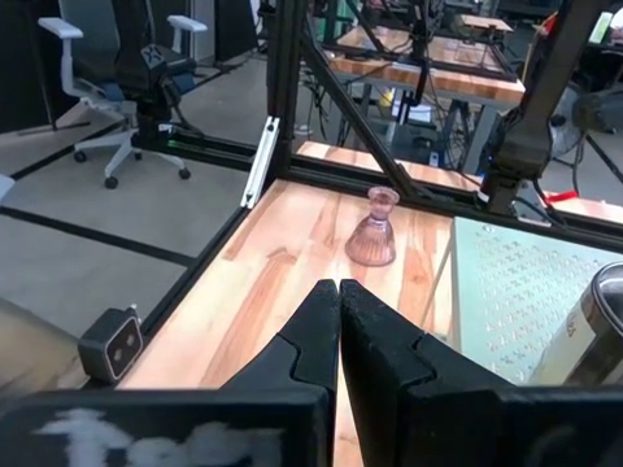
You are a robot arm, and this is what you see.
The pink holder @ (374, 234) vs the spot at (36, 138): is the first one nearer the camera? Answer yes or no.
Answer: yes
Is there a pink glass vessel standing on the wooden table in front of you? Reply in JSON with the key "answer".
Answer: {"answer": "yes"}
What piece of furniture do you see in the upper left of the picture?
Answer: an office chair
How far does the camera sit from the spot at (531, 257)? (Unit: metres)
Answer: 0.338 m
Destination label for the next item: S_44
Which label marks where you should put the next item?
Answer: S_44
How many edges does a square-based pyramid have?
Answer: eight
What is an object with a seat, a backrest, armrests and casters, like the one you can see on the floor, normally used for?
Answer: sitting on
